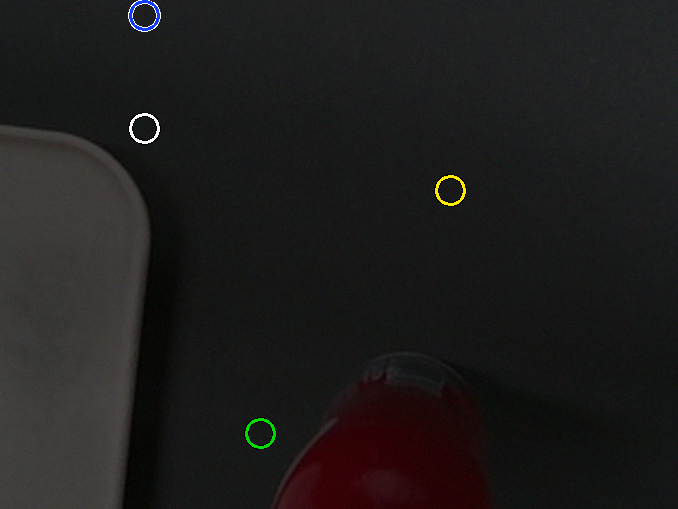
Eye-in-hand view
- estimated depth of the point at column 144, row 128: 312 millimeters
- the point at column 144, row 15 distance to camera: 310 millimeters
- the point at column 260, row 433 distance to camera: 312 millimeters
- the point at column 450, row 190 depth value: 302 millimeters
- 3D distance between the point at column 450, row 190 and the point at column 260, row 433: 107 millimeters
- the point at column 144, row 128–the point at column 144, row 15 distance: 38 millimeters
